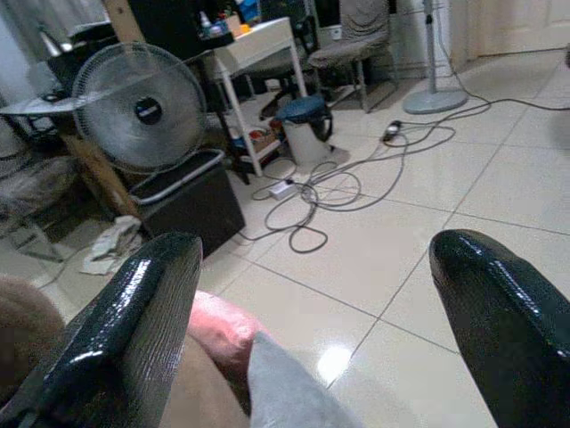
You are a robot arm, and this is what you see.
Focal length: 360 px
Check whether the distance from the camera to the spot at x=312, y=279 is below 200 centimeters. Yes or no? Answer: yes
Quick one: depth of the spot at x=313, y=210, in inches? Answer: 59.1 inches
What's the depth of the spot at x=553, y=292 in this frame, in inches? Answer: 2.7 inches
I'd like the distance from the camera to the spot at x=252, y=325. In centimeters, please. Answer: 68.3 centimeters
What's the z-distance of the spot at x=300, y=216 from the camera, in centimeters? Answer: 149.1 centimeters
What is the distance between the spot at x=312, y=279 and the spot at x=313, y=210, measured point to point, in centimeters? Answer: 38.9 centimeters
